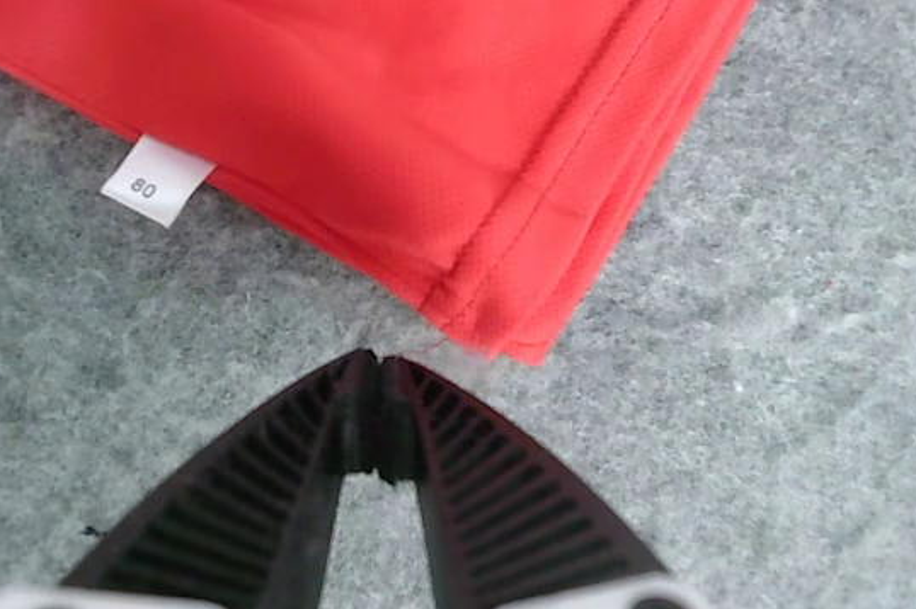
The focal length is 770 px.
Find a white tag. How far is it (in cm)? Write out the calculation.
Location: (155, 182)
Opposite edges: (123, 161), (190, 196)
Apparent size = sqrt((190 - 123)^2 + (196 - 161)^2) = 76 px
Real size: about 1.6 cm
Depth = focal length * real size / apparent size = 770 * 1.6 / 76 = 16.2 cm
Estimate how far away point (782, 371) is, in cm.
17.4
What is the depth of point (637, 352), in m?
0.174
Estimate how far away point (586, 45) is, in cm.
16.9
